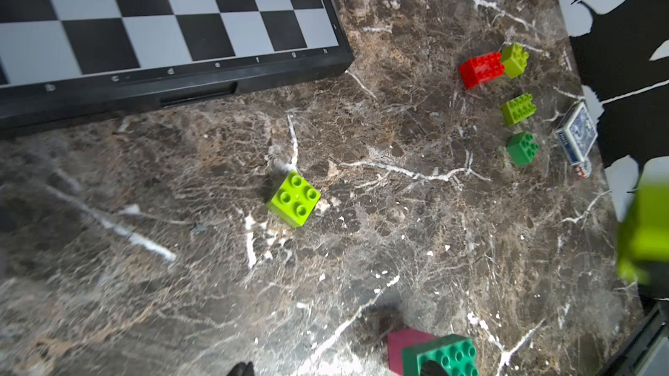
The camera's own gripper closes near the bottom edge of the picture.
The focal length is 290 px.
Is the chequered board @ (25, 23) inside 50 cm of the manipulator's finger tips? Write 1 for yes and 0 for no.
1

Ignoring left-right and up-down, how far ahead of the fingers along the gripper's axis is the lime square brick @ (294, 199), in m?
Approximately 0.147 m.

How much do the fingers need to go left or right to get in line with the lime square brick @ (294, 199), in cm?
Roughly 3.0 cm to the left for the lime square brick @ (294, 199).

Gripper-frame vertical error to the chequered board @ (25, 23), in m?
The TCP, moving up or down in the gripper's frame to center on the chequered board @ (25, 23), needs to go 0.104 m up.

